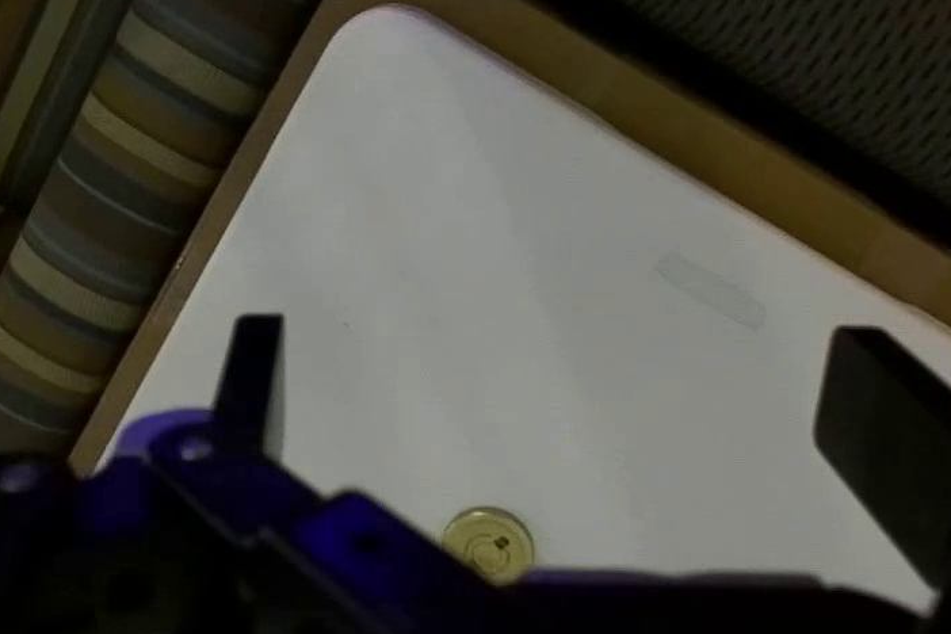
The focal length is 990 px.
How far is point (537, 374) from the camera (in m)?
0.69
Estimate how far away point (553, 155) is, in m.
0.65
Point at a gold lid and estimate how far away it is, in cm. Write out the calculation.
Location: (488, 538)
Edges: (457, 516), (527, 567)
Span in the image = sqrt((527 - 457)^2 + (567 - 516)^2) = 87 px
Actual span ≈ 6.3 cm
Distance = focal length * actual span / span in the image = 990 * 6.3 / 87 = 71.7 cm
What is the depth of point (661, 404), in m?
0.68
